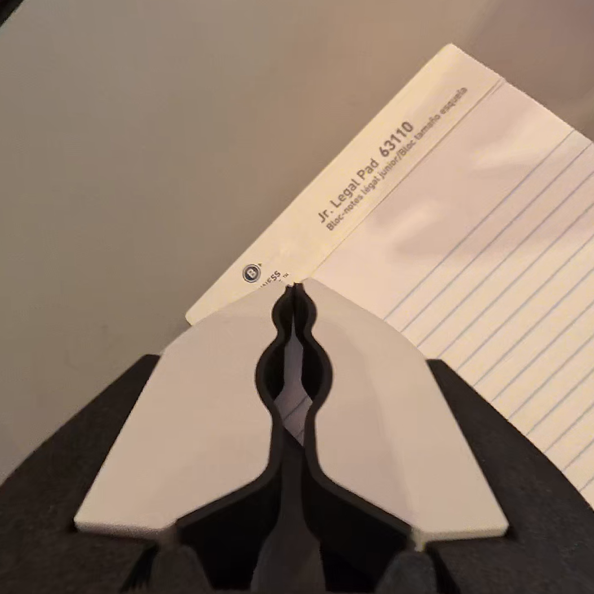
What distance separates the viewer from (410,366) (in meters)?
0.094

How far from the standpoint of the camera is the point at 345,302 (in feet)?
0.378

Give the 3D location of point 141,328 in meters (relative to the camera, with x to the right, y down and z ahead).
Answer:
(-0.054, 0.012, 0.160)

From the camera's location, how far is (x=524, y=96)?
0.149 meters

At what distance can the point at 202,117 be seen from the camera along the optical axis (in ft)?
0.558

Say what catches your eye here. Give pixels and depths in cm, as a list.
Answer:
- white lined notepad (578, 359): 13.2 cm

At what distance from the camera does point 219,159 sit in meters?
0.166

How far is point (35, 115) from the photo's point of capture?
18.5cm

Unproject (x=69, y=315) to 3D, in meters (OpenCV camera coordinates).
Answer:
(-0.083, 0.007, 0.166)

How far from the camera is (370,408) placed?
8.3cm

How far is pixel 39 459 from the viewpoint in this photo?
0.072m
